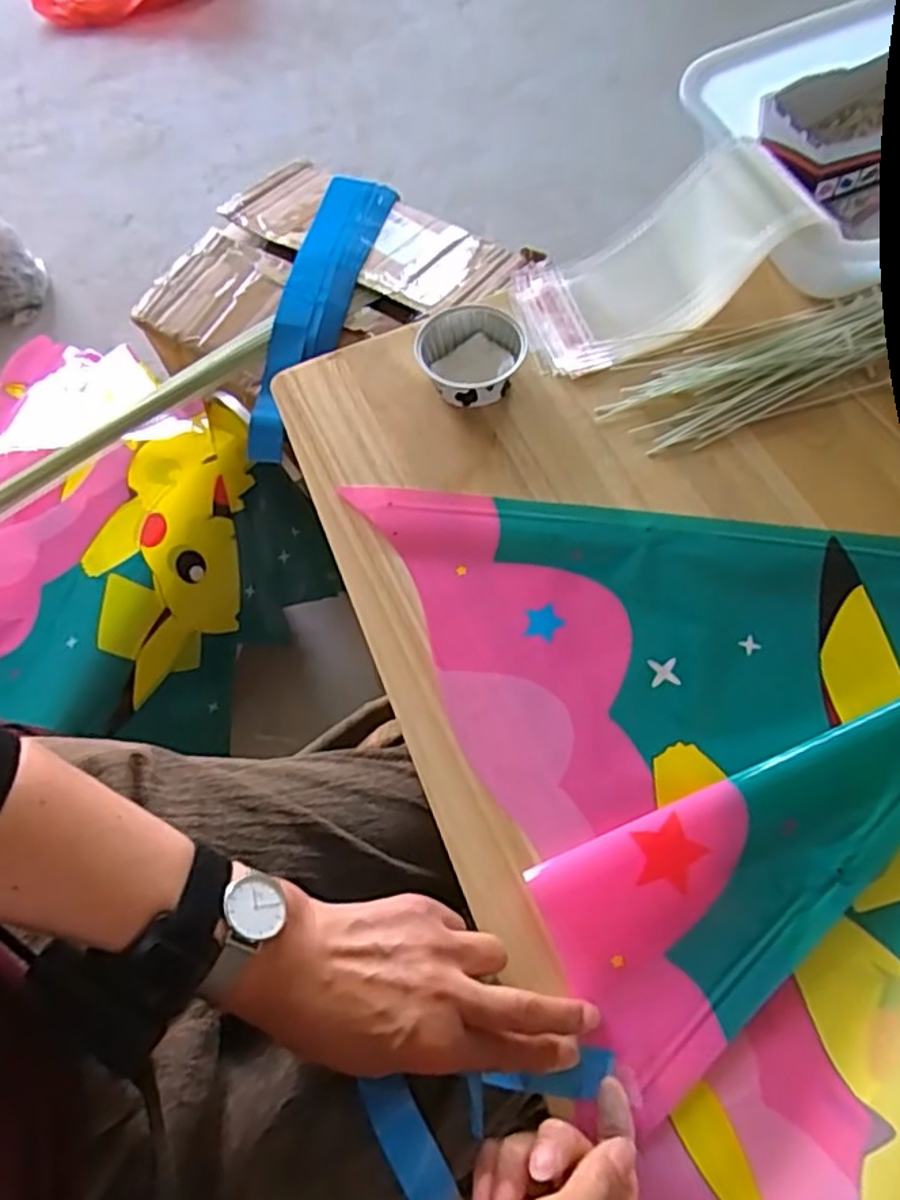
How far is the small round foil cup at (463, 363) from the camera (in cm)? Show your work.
Opposite edges: (414, 352), (527, 352)
True size ≈ 8.8 cm
Size in pixels = 527 - 414 = 113 px
Focal length ≈ 760 px
Distance from the camera = focal length × true size / size in pixels = 760 × 8.8 / 113 = 59.2 cm
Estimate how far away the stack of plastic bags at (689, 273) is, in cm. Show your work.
Opposite edges: (535, 351), (795, 181)
True size ≈ 23.9 cm
Size in pixels = √((795 - 535)² + (351 - 181)²) = 311 px
Distance from the camera = focal length × true size / size in pixels = 760 × 23.9 / 311 = 58.4 cm
